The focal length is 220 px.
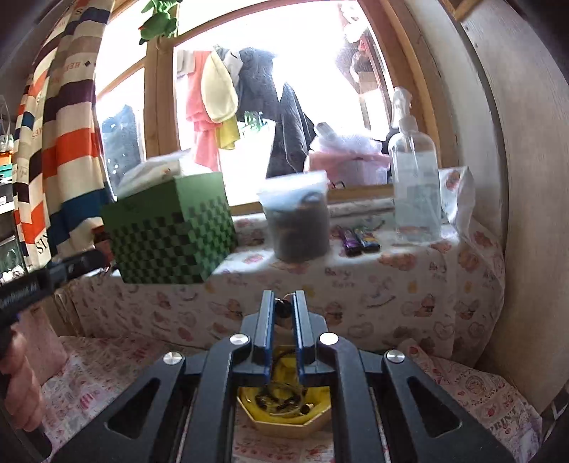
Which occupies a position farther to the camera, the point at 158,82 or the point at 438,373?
the point at 158,82

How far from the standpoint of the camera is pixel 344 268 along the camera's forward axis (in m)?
0.238

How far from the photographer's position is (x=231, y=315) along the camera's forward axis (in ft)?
0.937

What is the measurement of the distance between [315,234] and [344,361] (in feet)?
0.668

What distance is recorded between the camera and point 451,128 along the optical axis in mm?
249

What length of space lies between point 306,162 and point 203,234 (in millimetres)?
252

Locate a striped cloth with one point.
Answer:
(60,142)

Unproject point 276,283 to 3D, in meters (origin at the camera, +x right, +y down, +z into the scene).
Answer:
(-0.008, 0.051, 0.258)

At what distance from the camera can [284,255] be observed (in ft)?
0.895

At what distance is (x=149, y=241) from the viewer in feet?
0.797

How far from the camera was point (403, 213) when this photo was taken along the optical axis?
0.862 feet

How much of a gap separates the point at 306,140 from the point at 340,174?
266mm

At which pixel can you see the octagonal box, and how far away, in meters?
(284, 426), 0.147 meters

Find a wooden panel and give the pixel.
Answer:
(526, 213)

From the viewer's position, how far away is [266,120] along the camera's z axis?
69.7 centimetres

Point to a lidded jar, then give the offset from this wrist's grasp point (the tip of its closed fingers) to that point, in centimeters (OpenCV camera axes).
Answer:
(299,221), offset (1.7, -5.9, 12.3)

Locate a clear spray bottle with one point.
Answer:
(415, 185)

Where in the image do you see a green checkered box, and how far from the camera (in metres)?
(170, 232), 0.232 metres

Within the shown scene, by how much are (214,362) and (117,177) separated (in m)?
0.624

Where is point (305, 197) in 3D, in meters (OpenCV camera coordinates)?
(0.025, -0.049, 0.240)

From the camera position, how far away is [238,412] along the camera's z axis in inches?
7.70

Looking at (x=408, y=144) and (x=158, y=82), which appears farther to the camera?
(x=158, y=82)

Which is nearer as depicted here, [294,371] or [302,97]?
[294,371]
